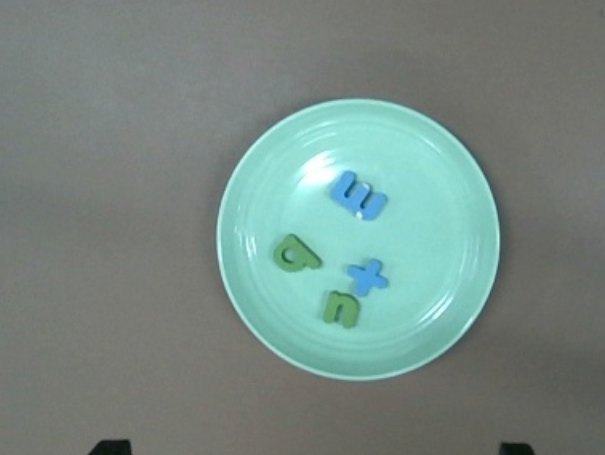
the spot at (527, 332) observed depth: 0.453 meters
camera range to the green q-like letter @ (298, 253): 0.459 meters
depth at the spot at (143, 228): 0.485 meters
the round pale mint-green plate @ (261, 173) observed depth: 0.450 meters
measured depth of the spot at (365, 316): 0.462 meters
the green q-like letter @ (298, 253) ↔ the round pale mint-green plate @ (261, 173) distance: 0.064 meters
estimated depth of the spot at (253, 23): 0.458 meters
the spot at (316, 362) depth: 0.454 meters
